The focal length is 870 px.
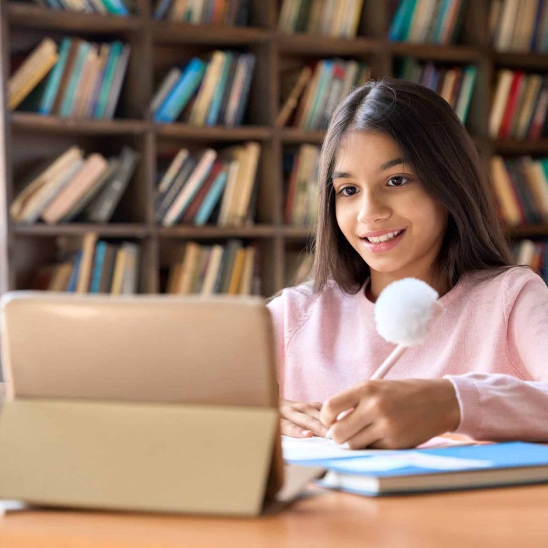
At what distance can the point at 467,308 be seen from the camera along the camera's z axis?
155cm

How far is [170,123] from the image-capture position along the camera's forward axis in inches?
117

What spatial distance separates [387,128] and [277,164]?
1633 millimetres

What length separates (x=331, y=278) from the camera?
1.74 m

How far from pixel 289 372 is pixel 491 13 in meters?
2.34

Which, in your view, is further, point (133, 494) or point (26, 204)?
point (26, 204)

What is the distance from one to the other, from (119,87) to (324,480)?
7.76 feet

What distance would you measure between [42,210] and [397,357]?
82.3 inches

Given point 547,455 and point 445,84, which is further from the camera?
point 445,84

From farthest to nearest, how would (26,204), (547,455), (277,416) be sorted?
(26,204) > (547,455) > (277,416)

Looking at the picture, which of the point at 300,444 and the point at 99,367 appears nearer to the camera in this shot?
the point at 99,367

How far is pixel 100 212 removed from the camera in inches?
115

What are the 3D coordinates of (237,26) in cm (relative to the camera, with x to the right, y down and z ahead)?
(-13, -88, 311)

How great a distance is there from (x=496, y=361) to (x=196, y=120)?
185 cm

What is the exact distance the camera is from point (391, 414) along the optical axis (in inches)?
36.8

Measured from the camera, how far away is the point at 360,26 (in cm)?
337

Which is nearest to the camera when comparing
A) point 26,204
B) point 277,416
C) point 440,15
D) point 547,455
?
point 277,416

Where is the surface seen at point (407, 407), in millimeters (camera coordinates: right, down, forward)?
(145, 145, 945)

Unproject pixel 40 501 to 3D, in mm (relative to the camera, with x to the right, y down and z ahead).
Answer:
(-196, 190, 730)

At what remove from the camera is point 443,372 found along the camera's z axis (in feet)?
4.86

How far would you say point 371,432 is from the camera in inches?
36.6

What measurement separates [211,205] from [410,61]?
0.98 m

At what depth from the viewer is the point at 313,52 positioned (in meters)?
3.34
